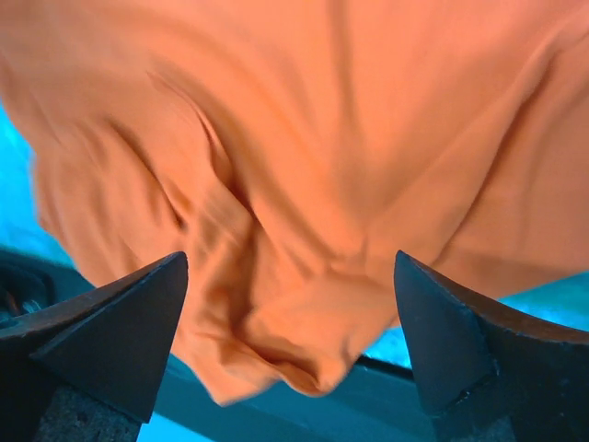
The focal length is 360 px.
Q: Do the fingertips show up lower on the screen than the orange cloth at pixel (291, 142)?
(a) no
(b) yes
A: b
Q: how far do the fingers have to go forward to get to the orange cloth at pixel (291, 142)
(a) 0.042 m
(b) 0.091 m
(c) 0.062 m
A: b
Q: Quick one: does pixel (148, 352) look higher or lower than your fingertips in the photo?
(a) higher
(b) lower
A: b
